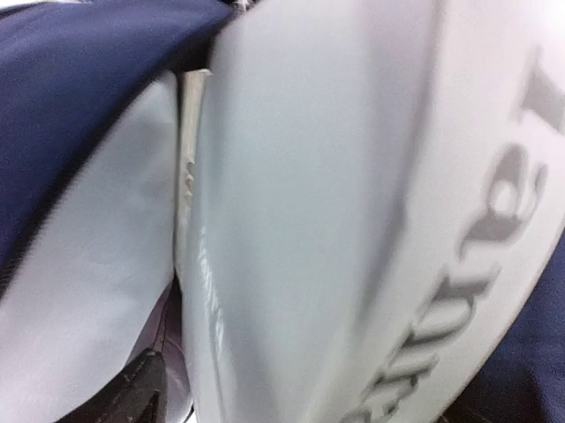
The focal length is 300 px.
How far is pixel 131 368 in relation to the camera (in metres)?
0.075
